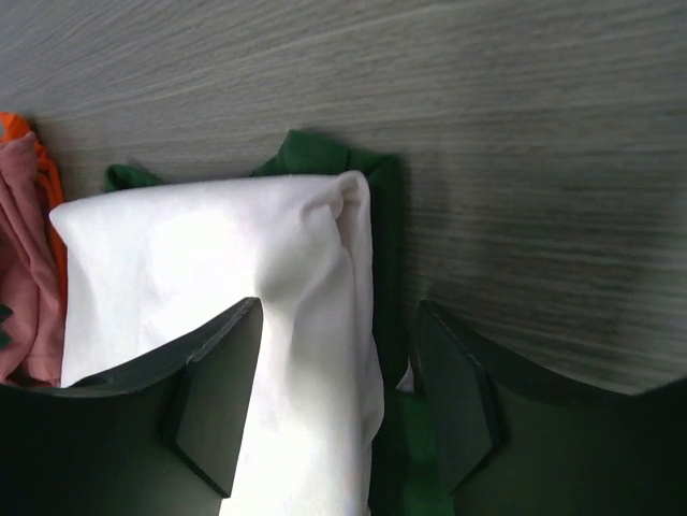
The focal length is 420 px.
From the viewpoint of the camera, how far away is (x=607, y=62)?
0.10 meters

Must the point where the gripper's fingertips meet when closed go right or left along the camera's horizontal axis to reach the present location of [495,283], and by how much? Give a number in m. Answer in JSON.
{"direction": "right", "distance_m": 0.051}

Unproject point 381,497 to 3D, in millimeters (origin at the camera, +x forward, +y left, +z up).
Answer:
(166, -14, -95)

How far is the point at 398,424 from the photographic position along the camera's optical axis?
0.520 feet

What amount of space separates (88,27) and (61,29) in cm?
4.3

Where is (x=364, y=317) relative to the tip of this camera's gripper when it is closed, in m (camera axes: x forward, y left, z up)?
(-0.006, -0.009, -0.002)

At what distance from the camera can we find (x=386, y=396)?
158mm

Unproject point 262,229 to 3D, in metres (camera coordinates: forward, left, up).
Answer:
(0.150, 0.030, 0.010)

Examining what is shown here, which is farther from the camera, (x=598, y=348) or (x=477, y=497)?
(x=598, y=348)

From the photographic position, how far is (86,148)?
30.4 cm

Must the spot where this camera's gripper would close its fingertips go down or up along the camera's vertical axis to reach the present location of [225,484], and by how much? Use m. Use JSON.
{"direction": "down", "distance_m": 0.040}

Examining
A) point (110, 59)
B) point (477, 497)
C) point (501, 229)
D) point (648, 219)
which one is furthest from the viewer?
point (110, 59)

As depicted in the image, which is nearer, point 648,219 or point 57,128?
point 648,219

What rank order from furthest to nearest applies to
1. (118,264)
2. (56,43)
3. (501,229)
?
1. (56,43)
2. (118,264)
3. (501,229)

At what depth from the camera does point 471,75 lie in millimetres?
126

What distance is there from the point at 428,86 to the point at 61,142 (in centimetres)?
32.1

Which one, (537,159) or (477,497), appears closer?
(477,497)

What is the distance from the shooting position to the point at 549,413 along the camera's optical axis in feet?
0.17

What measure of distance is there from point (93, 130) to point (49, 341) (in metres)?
0.17

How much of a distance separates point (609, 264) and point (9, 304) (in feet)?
1.33

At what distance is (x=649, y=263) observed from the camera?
107mm

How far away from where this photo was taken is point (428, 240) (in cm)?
14.6

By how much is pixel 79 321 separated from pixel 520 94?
0.29m

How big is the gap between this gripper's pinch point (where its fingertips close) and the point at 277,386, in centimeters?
3.9

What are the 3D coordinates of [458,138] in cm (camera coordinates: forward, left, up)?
(13.2, -3.6, 3.7)

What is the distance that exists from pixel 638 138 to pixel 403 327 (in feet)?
0.31

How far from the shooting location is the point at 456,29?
0.411 ft
